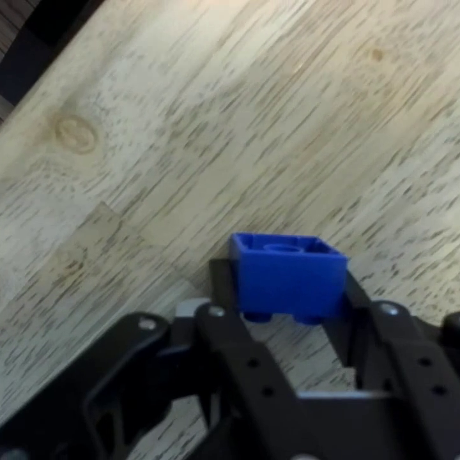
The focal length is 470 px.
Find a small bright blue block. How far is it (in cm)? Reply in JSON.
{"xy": [291, 281], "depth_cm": 13.8}
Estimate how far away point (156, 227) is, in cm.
16.9
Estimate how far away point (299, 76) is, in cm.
15.7
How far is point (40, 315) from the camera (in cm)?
17.7
